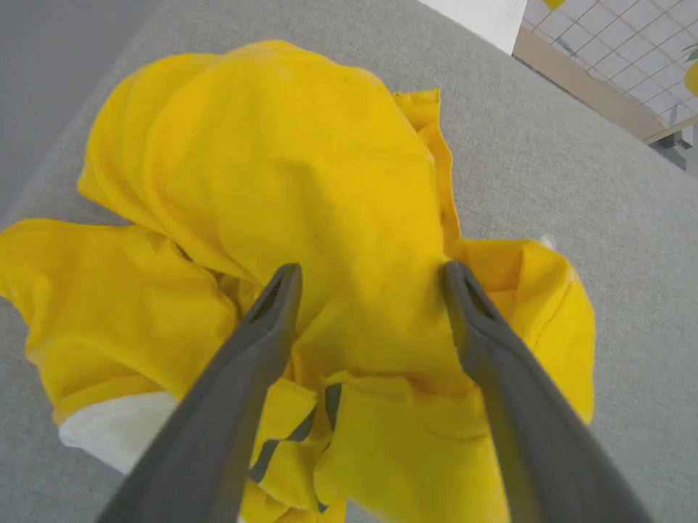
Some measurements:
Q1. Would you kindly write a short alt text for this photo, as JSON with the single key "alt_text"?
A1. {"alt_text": "A crumpled yellow cloth on a grey surface, seen between two dark gripper fingers."}

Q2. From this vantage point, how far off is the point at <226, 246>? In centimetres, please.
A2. 13.1 cm

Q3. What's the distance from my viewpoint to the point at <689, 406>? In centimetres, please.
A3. 22.6 cm

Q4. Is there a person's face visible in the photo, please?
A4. No, there isn't.

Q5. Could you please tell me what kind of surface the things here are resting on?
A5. A plain grey surface

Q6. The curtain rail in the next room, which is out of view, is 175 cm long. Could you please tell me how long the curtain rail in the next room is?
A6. The curtain rail in the next room is 175 cm long.

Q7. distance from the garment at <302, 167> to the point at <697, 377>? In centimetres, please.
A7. 30.7 cm

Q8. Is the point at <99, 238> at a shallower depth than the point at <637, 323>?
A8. yes

